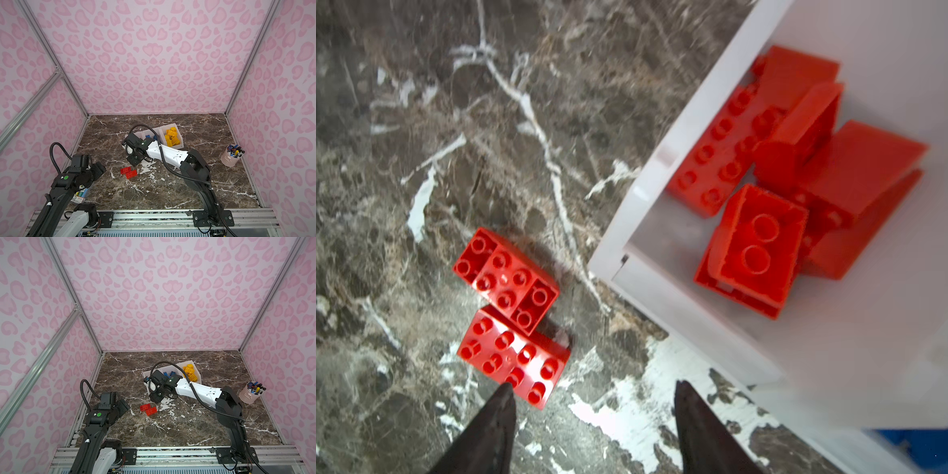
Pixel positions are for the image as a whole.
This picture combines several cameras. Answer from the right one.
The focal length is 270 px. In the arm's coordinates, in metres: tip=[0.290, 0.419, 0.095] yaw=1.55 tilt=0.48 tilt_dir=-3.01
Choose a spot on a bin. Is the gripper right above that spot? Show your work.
Bin: at (648, 176)
Spot straight below the gripper: (604, 325)
Gap right in the picture ≈ 0.018 m
Gap up in the picture ≈ 0.073 m
Picture right, in the arm's axes = (cos(yaw), sin(yaw)) = (cos(1.55), sin(1.55)) = (0.021, 1.000)
Picture up, in the arm's axes = (-sin(yaw), cos(yaw)) = (-1.000, 0.021)
Move = gap right · picture right + gap up · picture up = 0.018 · (0.021, 1.000) + 0.073 · (-1.000, 0.021) = (-0.073, 0.020) m
New position = tip + move = (0.290, 0.419) + (-0.073, 0.020) = (0.217, 0.439) m
Distance to move = √((-0.073)² + 0.020²) = 0.076 m
Lined up (within 0.02 m)? 0.076 ≥ 0.02, so no
